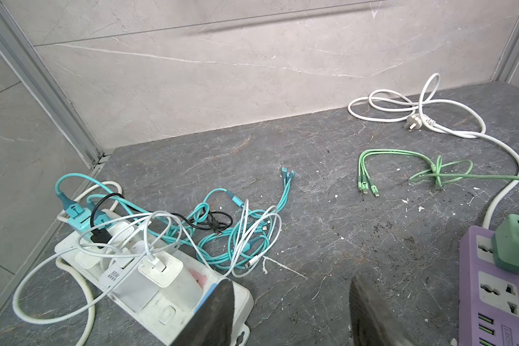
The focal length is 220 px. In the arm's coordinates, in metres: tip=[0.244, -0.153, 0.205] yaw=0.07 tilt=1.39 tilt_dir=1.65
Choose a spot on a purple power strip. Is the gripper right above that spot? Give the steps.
Purple power strip: pixel (502, 340)
Spot straight below the gripper: below the picture
Offset right in the picture ≈ 0.186 m
Offset up in the picture ≈ 0.026 m
Picture right, in the arm's axes = (cos(yaw), sin(yaw)) = (cos(0.07), sin(0.07)) = (0.998, 0.070)
Picture up, in the arm's axes = (-sin(yaw), cos(yaw)) = (-0.070, 0.998)
Move = offset right × picture right + offset up × picture up = 0.186 × (0.998, 0.070) + 0.026 × (-0.070, 0.998) = (0.184, 0.039) m
Goal = tip + move = (0.244, -0.153) + (0.184, 0.039) = (0.428, -0.114) m
Length of the move = √(0.184² + 0.039²) = 0.188 m
Lined up (within 0.02 m)? 0.188 ≥ 0.02, so no
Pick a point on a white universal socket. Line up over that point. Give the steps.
White universal socket: pixel (497, 293)
Spot straight below the gripper: below the picture
Offset right in the picture ≈ 0.212 m
Offset up in the picture ≈ 0.065 m
Picture right, in the arm's axes = (cos(yaw), sin(yaw)) = (cos(0.07), sin(0.07)) = (0.998, 0.070)
Picture up, in the arm's axes = (-sin(yaw), cos(yaw)) = (-0.070, 0.998)
Move = offset right × picture right + offset up × picture up = 0.212 × (0.998, 0.070) + 0.065 × (-0.070, 0.998) = (0.207, 0.080) m
Goal = tip + move = (0.244, -0.153) + (0.207, 0.080) = (0.451, -0.073) m
Length of the move = √(0.207² + 0.080²) = 0.222 m
Lined up already (within 0.02 m)? 0.222 ≥ 0.02, so no
